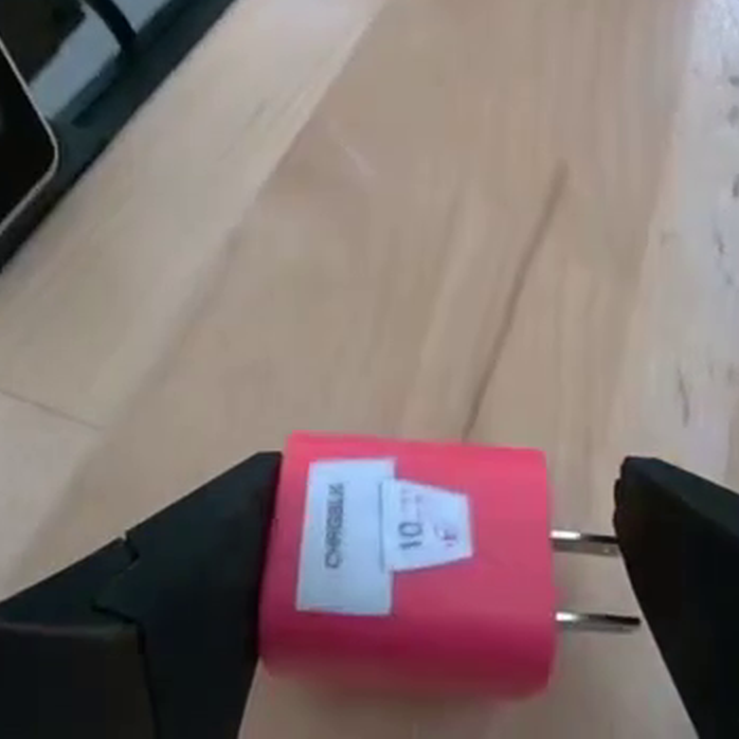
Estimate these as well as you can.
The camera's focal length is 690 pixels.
What left-right shift would put the TCP in line with the prongs at pixel (591, 621)? Answer in cm. Positive means right.
2.1
From the camera, how far is the prongs at pixel (591, 621)? Answer in cm.
10.2
How far does the camera sit from the block at pixel (454, 505)? Answer in cm.
9.0
